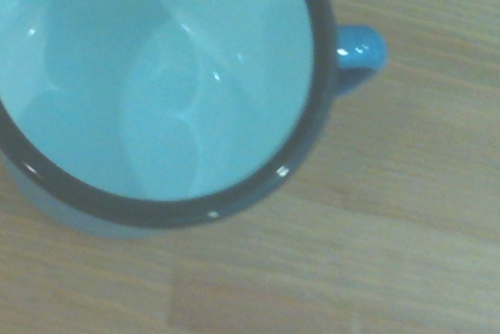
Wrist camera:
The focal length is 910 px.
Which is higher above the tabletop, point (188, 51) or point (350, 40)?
point (350, 40)
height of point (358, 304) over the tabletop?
0.0 centimeters
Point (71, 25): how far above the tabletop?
1.6 centimeters
